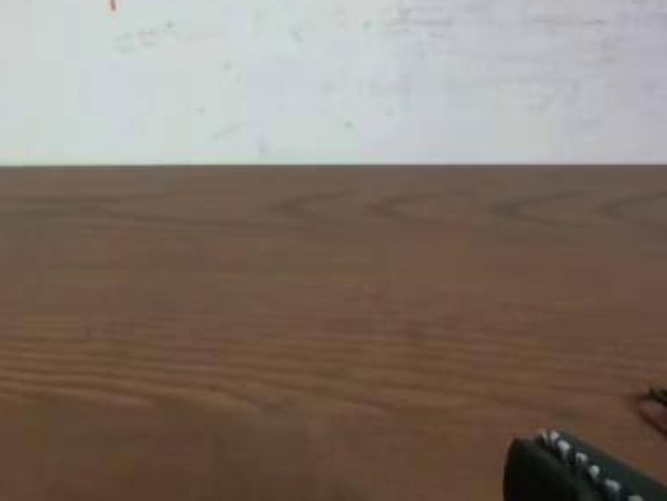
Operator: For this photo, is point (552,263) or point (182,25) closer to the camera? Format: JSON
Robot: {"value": "point (552,263)"}
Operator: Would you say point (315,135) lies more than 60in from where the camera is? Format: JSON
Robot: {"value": false}
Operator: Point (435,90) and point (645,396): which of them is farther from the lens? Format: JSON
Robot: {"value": "point (435,90)"}
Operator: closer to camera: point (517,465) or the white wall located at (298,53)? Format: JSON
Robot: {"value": "point (517,465)"}
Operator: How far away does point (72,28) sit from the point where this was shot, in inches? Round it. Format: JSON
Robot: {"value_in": 21}
